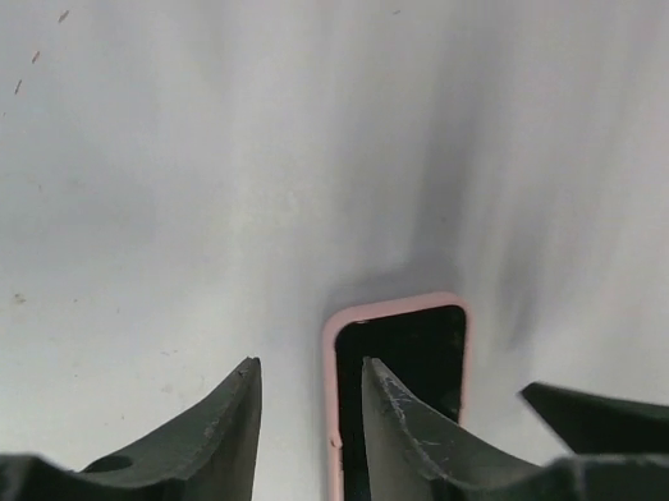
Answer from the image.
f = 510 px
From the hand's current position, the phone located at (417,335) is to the right.
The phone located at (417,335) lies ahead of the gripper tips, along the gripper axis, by 5.8 centimeters.
